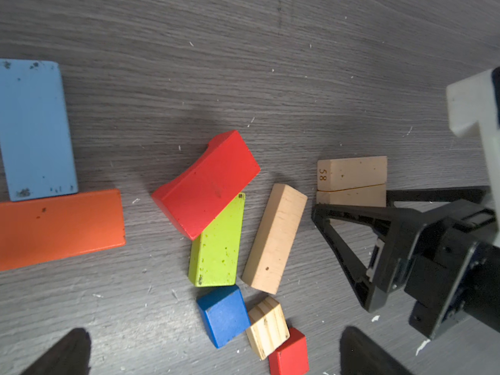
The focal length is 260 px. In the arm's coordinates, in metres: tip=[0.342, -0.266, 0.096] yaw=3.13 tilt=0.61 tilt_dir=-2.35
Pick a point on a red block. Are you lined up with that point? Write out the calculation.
Red block: pixel (206, 183)
Spot straight below the gripper: (154, 274)
Error right in the picture: about 0.022 m
Error up in the picture: about 0.055 m
Picture right, in the arm's axes = (cos(yaw), sin(yaw)) = (cos(3.13), sin(3.13)) = (-1.000, 0.012)
Picture up, in the arm's axes = (-sin(yaw), cos(yaw)) = (-0.012, -1.000)
Move = error right * picture right + error up * picture up = 0.022 * (-1.000, 0.012) + 0.055 * (-0.012, -1.000) = (-0.023, -0.055) m
Target = tip + move = (0.342, -0.266) + (-0.023, -0.055) = (0.319, -0.321) m
Length of the move = sqrt((-0.023)^2 + (-0.055)^2) = 0.060 m
Lined up (within 0.02 m)? 0.060 >= 0.02, so no
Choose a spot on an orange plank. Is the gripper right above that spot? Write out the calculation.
Orange plank: pixel (54, 230)
Spot straight below the gripper: (154, 274)
Error right in the picture: about -0.054 m
Error up in the picture: about 0.033 m
Picture right, in the arm's axes = (cos(yaw), sin(yaw)) = (cos(3.13), sin(3.13)) = (-1.000, 0.012)
Picture up, in the arm's axes = (-sin(yaw), cos(yaw)) = (-0.012, -1.000)
Move = error right * picture right + error up * picture up = -0.054 * (-1.000, 0.012) + 0.033 * (-0.012, -1.000) = (0.054, -0.034) m
Target = tip + move = (0.342, -0.266) + (0.054, -0.034) = (0.396, -0.300) m
Length of the move = sqrt(0.054^2 + (-0.034)^2) = 0.064 m
Lined up (within 0.02 m)? 0.064 >= 0.02, so no
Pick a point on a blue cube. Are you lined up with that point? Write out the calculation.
Blue cube: pixel (223, 315)
Spot straight below the gripper: (154, 274)
Error right in the picture: about 0.043 m
Error up in the picture: about -0.028 m
Picture right, in the arm's axes = (cos(yaw), sin(yaw)) = (cos(3.13), sin(3.13)) = (-1.000, 0.012)
Picture up, in the arm's axes = (-sin(yaw), cos(yaw)) = (-0.012, -1.000)
Move = error right * picture right + error up * picture up = 0.043 * (-1.000, 0.012) + (-0.028) * (-0.012, -1.000) = (-0.043, 0.029) m
Target = tip + move = (0.342, -0.266) + (-0.043, 0.029) = (0.299, -0.237) m
Length of the move = sqrt((-0.043)^2 + 0.029^2) = 0.052 m
Lined up (within 0.02 m)? 0.052 >= 0.02, so no
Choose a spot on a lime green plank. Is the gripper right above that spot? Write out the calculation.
Lime green plank: pixel (217, 255)
Spot straight below the gripper: (154, 274)
Error right in the picture: about 0.038 m
Error up in the picture: about 0.010 m
Picture right, in the arm's axes = (cos(yaw), sin(yaw)) = (cos(3.13), sin(3.13)) = (-1.000, 0.012)
Picture up, in the arm's axes = (-sin(yaw), cos(yaw)) = (-0.012, -1.000)
Move = error right * picture right + error up * picture up = 0.038 * (-1.000, 0.012) + 0.010 * (-0.012, -1.000) = (-0.038, -0.010) m
Target = tip + move = (0.342, -0.266) + (-0.038, -0.010) = (0.304, -0.276) m
Length of the move = sqrt((-0.038)^2 + (-0.010)^2) = 0.039 m
Lined up (within 0.02 m)? 0.039 >= 0.02, so no
